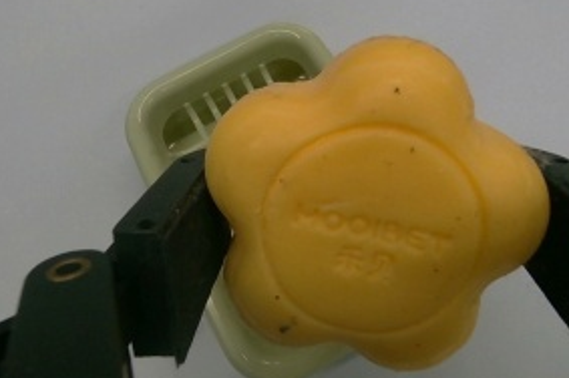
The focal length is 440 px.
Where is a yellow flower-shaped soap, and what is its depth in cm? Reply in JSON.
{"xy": [378, 196], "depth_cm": 6.8}
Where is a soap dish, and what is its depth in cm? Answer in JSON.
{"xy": [177, 107], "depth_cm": 17.9}
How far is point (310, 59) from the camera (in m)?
0.176
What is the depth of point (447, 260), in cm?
6.9
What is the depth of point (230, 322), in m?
0.143
